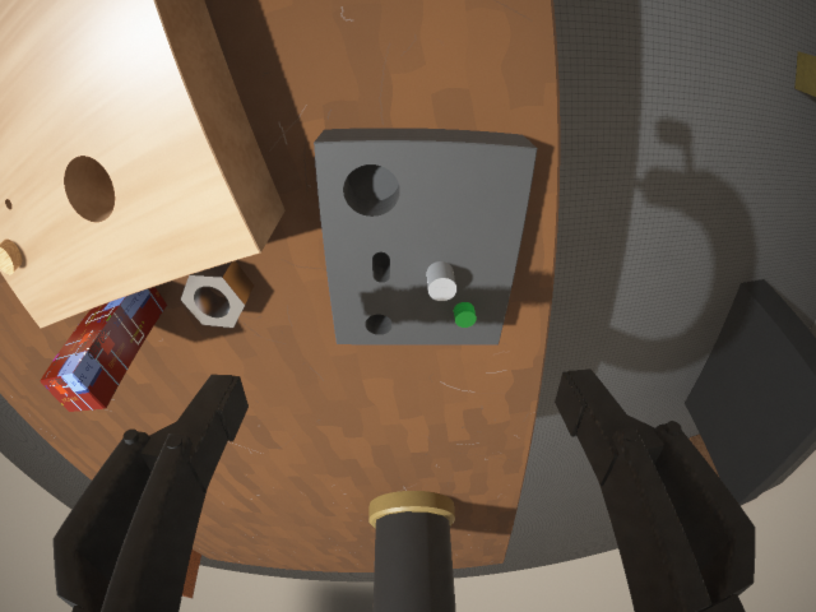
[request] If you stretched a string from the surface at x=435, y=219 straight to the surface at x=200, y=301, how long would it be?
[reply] 13 centimeters.
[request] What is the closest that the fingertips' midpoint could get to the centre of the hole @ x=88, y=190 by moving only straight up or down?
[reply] 14 centimeters.
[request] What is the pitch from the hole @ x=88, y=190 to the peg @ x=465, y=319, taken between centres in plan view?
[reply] 17 centimeters.
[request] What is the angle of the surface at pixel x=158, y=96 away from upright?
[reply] 90°.
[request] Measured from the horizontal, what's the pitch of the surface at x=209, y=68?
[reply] 90°.
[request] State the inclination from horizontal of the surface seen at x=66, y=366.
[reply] 90°.
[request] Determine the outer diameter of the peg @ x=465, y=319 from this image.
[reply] 1 centimeter.
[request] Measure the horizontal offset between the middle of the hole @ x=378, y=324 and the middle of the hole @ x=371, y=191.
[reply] 7 centimeters.
